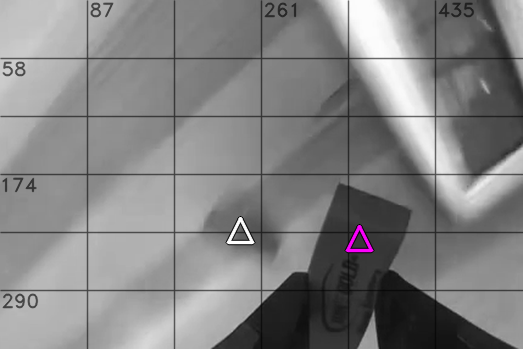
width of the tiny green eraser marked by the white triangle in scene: 14 millimetres
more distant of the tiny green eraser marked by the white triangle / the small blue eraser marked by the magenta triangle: The tiny green eraser
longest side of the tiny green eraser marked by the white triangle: 25 millimetres
